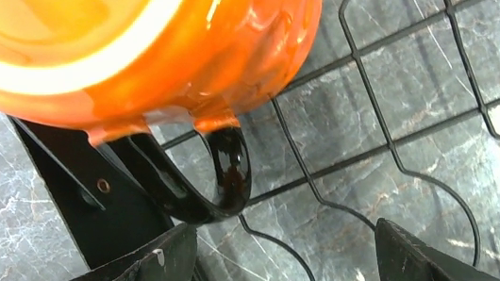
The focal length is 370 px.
Suppose the arm on whichever side of the frame is closer handles the orange mug at (105,46). Is that the left-side arm?
=> Yes
The orange mug at (105,46) sits toward which compass direction, west or east, if this photo was taken with the camera level and looking north?
=> West
Treating the picture as a map oriented with north at the top, which is further south: the black handle at (142,155) or the orange mug at (105,46)?
=> The black handle
